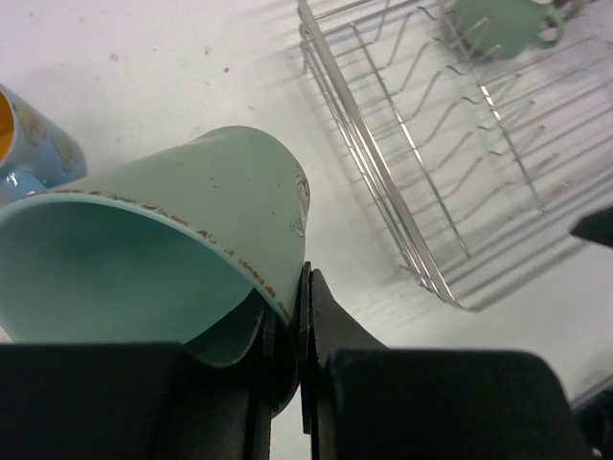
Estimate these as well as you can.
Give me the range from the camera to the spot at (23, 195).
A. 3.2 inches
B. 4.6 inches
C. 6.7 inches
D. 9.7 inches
D
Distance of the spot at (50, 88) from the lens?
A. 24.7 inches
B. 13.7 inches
B
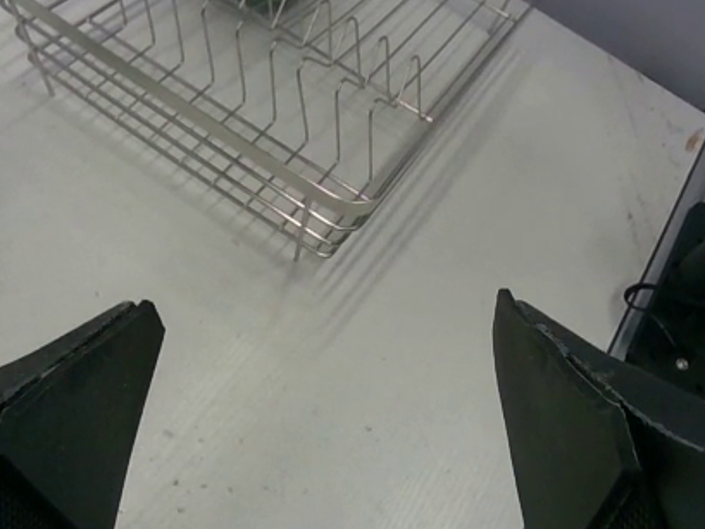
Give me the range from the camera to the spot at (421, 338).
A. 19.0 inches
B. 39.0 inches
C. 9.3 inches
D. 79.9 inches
A
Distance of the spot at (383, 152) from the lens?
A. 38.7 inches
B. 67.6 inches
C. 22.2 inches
C
